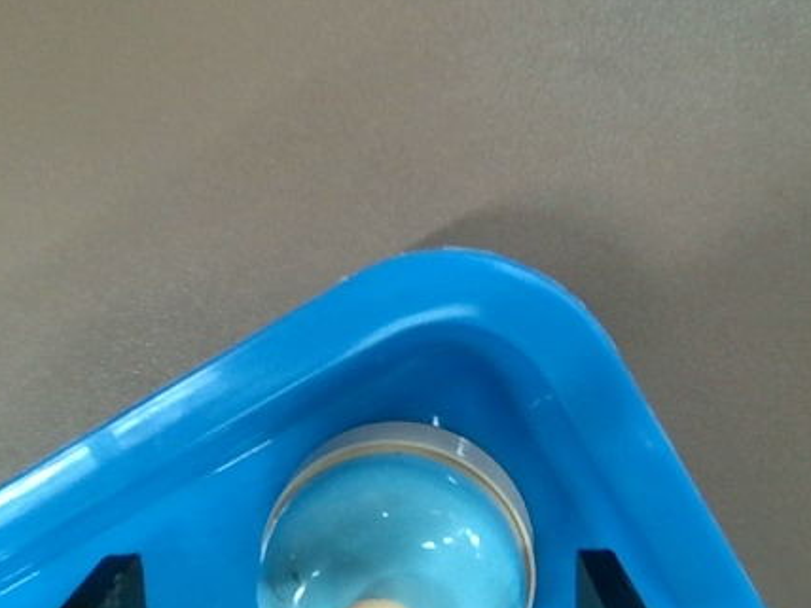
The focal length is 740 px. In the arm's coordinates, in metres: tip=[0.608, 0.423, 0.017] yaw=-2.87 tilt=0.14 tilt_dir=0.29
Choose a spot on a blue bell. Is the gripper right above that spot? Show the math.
Blue bell: at (398, 601)
Going straight down, the gripper lands at: (359, 565)
Error right in the picture ≈ 0.013 m
Error up in the picture ≈ 0.005 m (as if seen from straight overhead; perspective puts the point's pixel below the landing spot)
Picture right, in the arm's axes = (cos(yaw), sin(yaw)) = (cos(-2.87), sin(-2.87)) = (-0.963, -0.268)
Picture up, in the arm's axes = (-sin(yaw), cos(yaw)) = (0.268, -0.963)
Move = error right × picture right + error up × picture up = 0.013 × (-0.963, -0.268) + 0.005 × (0.268, -0.963) = (-0.011, -0.008) m
Target = tip + move = (0.608, 0.423) + (-0.011, -0.008) = (0.597, 0.415) m
Distance to move = √((-0.011)² + (-0.008)²) = 0.014 m
Lined up (within 0.02 m)? 0.014 < 0.02, so yes
